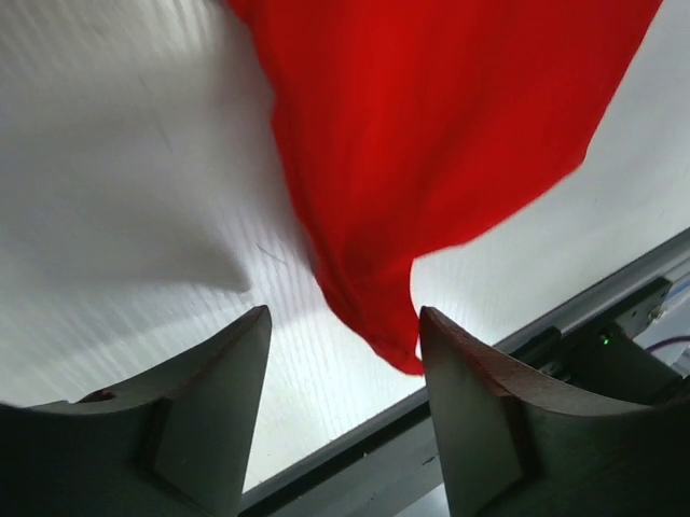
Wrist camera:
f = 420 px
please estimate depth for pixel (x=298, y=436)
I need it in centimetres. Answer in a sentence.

That's 22.6 centimeters.

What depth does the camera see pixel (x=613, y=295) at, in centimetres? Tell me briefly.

Close to 34.0 centimeters.

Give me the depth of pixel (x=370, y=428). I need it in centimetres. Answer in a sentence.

The depth is 26.9 centimeters.

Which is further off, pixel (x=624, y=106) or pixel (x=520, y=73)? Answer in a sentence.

I think pixel (x=624, y=106).

